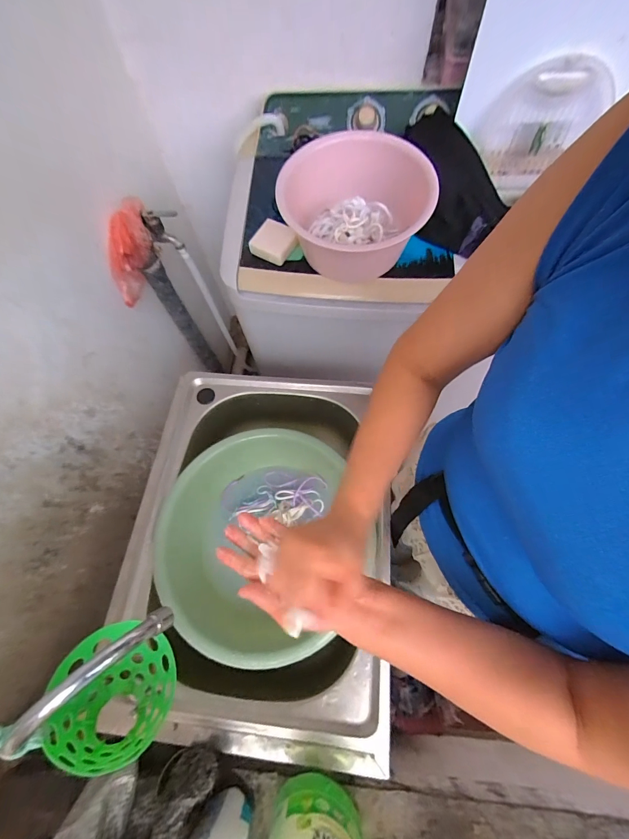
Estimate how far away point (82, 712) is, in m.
0.330
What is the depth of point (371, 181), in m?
0.543
